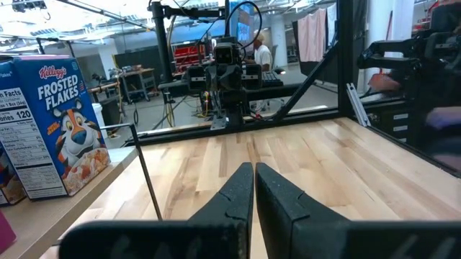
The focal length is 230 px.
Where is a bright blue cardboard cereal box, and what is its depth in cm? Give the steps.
Pixel: (52, 140)
Edge pixels: (24, 56), (70, 195)
Apparent size = sqrt((70 - 24)**2 + (195 - 56)**2) = 146 px
Physical size ~ 12.1 cm
Distance from the camera = focal length * physical size / apparent size = 230 * 12.1 / 146 = 19.1 cm
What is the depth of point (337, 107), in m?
0.792
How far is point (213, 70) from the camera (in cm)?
57.9
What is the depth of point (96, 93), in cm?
459.5
